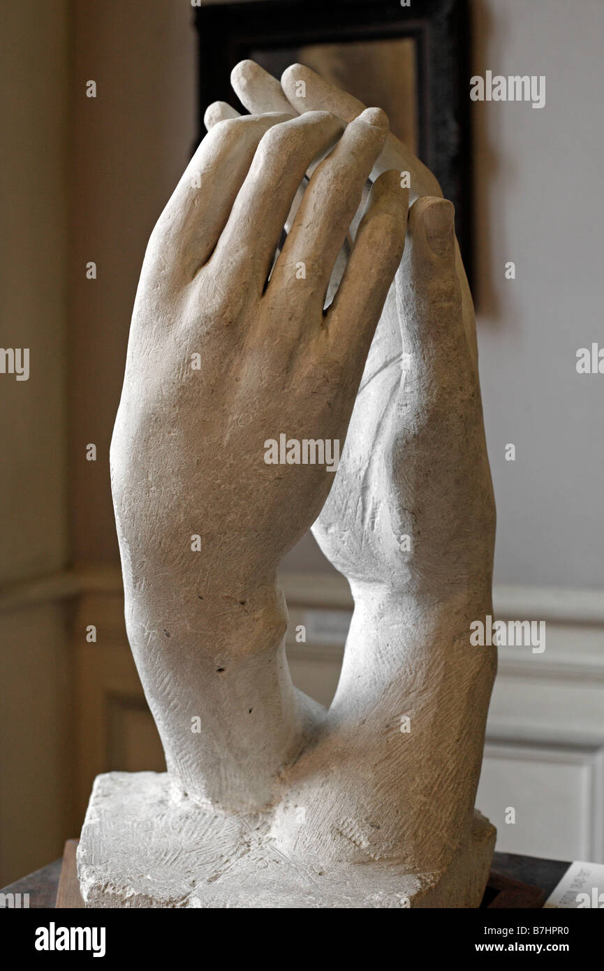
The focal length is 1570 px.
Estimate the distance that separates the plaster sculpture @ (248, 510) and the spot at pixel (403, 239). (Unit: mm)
Best guess: 226 mm.
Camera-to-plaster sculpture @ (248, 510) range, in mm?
Approximately 1107 mm.
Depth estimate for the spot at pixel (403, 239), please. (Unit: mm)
1134 mm or so.
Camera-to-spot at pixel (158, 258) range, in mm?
Depth: 1123 mm.
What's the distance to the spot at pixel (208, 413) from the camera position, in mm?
Its depth is about 1095 mm.
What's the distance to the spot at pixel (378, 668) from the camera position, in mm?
The camera is 1259 mm from the spot at pixel (378, 668).
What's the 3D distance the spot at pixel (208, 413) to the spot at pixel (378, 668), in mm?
Best guess: 286 mm.
